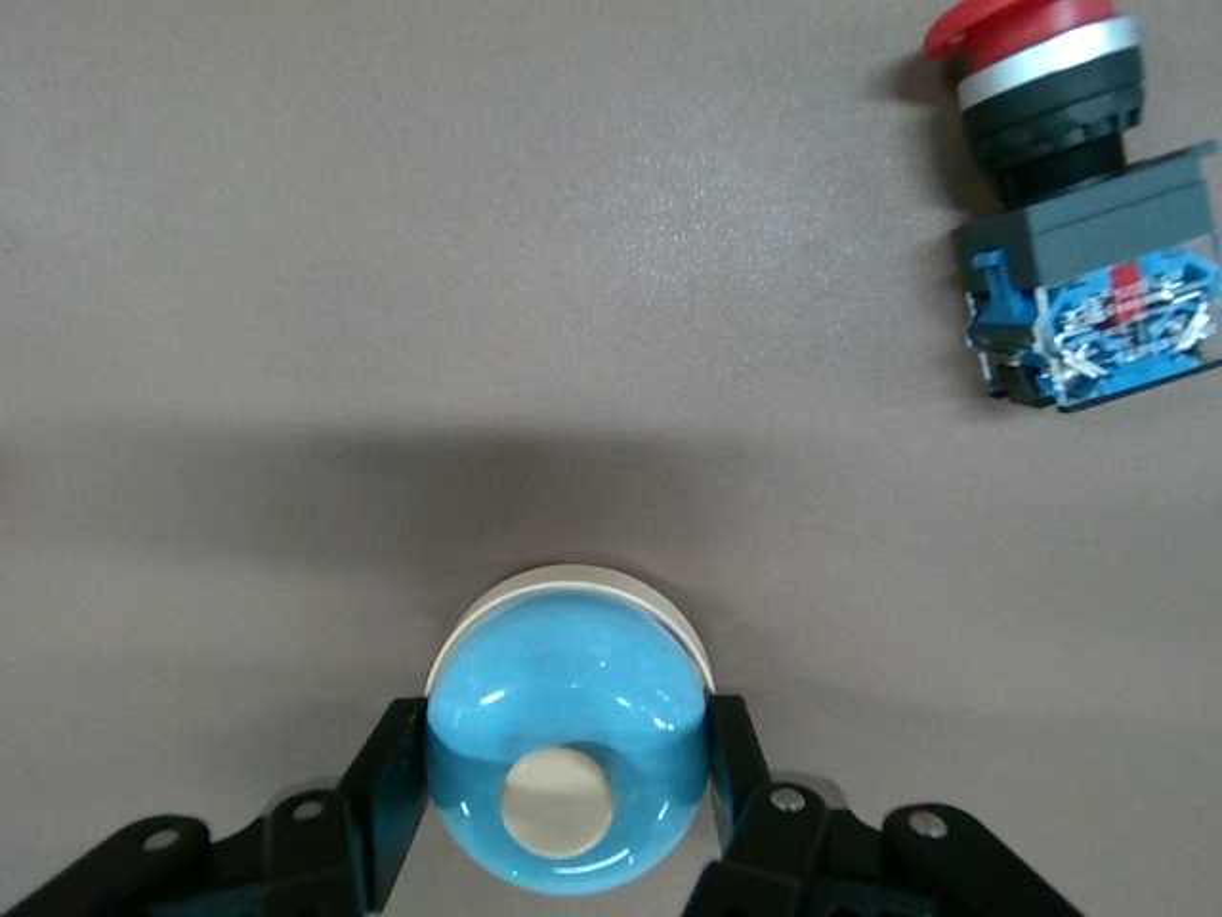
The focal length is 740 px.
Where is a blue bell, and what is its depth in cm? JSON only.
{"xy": [568, 759], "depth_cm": 12.6}
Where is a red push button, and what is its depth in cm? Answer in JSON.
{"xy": [1068, 209], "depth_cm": 13.0}
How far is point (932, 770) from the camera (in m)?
0.177
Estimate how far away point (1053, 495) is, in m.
0.167
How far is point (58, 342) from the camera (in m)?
0.164
